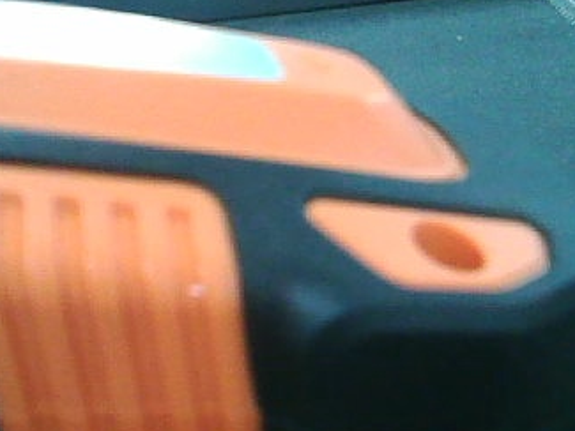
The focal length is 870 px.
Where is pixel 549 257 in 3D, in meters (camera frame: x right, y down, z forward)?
(0.020, 0.003, 0.068)

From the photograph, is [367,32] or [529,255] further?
[367,32]

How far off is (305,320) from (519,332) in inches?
0.59

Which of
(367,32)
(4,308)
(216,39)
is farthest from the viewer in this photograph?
(367,32)

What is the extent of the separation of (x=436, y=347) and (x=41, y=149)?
33 mm

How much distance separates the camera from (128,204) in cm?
6.5

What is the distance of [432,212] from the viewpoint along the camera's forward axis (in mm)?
71

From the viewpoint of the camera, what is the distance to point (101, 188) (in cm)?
6.5

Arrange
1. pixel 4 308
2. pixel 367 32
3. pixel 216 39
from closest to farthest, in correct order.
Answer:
pixel 4 308 < pixel 216 39 < pixel 367 32

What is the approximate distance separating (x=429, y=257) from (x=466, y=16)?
0.589 m

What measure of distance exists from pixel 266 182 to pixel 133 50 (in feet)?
0.071

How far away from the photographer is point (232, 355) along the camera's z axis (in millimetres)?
64

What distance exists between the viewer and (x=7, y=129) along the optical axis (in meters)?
0.067

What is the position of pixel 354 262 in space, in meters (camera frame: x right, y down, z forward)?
(0.005, 0.003, 0.064)

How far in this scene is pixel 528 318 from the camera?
0.063 meters

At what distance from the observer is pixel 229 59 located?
0.084 m

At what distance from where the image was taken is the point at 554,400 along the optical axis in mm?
67

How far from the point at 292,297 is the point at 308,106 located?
0.022 m

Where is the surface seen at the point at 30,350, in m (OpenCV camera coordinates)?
(-0.018, 0.010, 0.061)

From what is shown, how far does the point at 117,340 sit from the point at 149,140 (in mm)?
17

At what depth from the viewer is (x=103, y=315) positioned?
61 millimetres

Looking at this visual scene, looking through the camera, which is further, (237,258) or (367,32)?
(367,32)

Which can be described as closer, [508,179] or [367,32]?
[508,179]
